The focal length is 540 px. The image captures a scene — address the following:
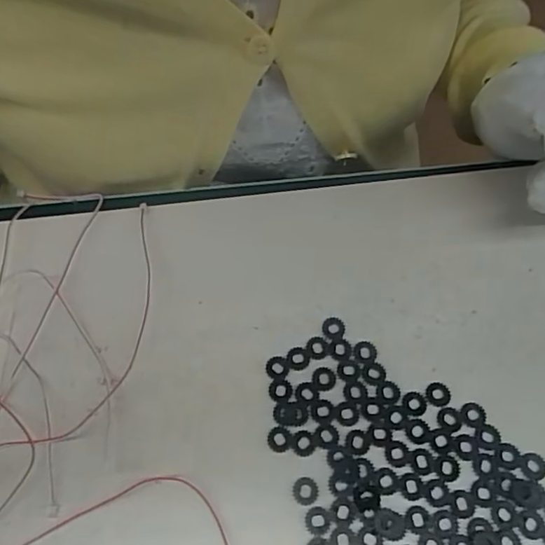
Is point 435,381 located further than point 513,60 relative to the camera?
No

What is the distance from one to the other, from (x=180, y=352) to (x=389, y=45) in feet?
0.576

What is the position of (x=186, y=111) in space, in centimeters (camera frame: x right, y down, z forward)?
(-4.1, -7.8, 26.0)

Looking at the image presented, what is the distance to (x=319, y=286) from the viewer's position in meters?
0.255

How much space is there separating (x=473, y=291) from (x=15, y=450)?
21.6cm

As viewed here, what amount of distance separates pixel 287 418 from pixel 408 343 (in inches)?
2.57

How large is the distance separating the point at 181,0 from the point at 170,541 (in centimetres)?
21.9

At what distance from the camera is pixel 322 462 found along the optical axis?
0.731 ft

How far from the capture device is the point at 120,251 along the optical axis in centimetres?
26.8

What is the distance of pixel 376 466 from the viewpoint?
222 millimetres

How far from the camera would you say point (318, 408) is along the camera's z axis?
0.234 metres

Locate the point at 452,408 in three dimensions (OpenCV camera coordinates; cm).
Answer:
(7.7, 5.8, 23.1)

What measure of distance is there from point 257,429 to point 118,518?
65mm

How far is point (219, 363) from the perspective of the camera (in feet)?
0.798

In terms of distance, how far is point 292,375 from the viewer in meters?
0.240

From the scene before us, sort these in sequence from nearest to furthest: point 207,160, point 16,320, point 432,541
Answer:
point 432,541, point 16,320, point 207,160

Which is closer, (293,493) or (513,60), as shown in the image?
(293,493)

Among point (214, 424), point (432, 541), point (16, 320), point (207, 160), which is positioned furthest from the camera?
point (207, 160)

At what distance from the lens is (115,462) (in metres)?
0.225

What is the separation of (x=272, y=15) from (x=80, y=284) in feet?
0.498

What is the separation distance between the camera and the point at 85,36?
22.9 centimetres

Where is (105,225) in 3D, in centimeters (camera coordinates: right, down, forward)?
(-8.5, -2.4, 27.5)
